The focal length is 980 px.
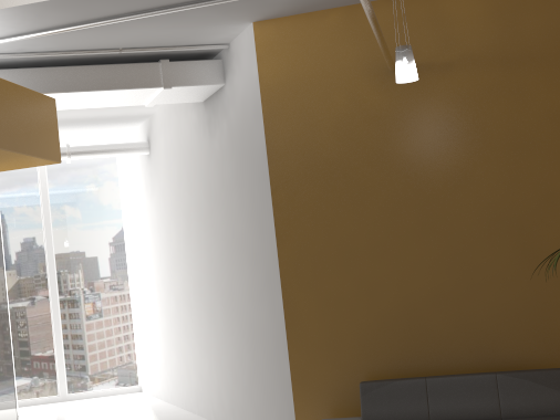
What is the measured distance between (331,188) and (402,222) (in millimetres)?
779

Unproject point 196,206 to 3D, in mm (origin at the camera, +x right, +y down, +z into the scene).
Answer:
(-1106, -52, 12953)

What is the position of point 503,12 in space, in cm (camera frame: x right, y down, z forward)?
(213, -190, 982)

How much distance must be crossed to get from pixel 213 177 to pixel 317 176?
236 cm

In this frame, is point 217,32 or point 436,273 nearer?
point 436,273

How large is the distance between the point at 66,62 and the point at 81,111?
3.04 metres

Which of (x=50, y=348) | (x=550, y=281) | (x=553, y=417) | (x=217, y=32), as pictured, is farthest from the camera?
(x=50, y=348)

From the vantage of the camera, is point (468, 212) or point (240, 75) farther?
point (240, 75)

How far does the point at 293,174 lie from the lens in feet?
33.2

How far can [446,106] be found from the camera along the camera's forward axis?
987 centimetres

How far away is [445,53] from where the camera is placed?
9902 millimetres

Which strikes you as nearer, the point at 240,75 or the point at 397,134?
the point at 397,134

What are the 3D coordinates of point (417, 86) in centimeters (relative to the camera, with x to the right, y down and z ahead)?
(135, -122, 994)

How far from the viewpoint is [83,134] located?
631 inches

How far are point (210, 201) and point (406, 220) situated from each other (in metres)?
3.19

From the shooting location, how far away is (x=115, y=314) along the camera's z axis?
690 inches

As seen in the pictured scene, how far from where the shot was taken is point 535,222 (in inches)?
381

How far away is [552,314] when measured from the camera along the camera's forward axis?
9.62 metres

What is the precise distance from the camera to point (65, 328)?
17204mm

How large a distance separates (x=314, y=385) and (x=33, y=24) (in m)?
4.53

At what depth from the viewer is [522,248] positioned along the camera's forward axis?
9685 mm

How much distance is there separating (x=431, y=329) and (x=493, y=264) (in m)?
0.86

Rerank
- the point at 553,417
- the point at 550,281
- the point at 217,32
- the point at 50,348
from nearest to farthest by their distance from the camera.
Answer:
the point at 553,417 → the point at 550,281 → the point at 217,32 → the point at 50,348
